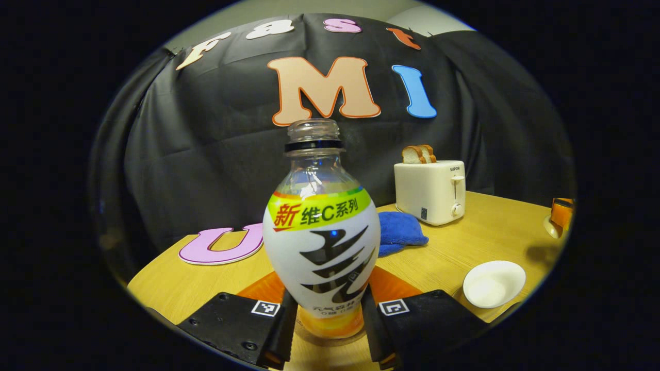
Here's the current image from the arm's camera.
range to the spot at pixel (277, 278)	9.9 centimeters.
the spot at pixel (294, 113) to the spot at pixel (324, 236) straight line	54.7 centimeters.
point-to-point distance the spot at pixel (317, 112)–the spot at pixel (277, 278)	56.3 centimeters.
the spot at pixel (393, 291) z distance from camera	8.1 centimeters.
